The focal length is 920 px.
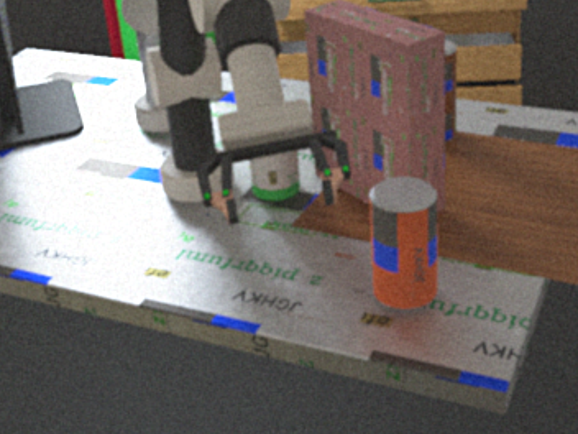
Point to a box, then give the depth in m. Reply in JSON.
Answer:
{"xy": [378, 94], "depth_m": 1.027}

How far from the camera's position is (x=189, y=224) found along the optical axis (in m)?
1.114

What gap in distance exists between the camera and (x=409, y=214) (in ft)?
2.876

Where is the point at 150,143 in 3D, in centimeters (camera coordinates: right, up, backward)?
(-19.7, 10.5, -131.0)

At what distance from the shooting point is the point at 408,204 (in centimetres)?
87.8

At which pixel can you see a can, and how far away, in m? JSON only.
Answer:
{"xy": [404, 242], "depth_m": 0.893}

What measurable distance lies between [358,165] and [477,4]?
191.9 centimetres

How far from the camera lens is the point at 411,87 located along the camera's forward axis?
0.982m

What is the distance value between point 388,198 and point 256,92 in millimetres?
203

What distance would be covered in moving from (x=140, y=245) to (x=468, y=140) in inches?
18.49

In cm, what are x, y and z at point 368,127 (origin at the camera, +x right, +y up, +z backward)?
(9.3, 10.5, -106.4)

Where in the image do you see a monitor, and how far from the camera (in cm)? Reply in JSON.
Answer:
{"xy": [38, 99], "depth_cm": 145.2}

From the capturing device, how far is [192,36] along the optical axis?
40.55 inches

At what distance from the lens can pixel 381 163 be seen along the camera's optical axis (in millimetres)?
1071

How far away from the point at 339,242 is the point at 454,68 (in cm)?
30.9

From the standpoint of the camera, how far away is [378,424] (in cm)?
213.1

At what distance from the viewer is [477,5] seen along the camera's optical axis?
2.856 metres
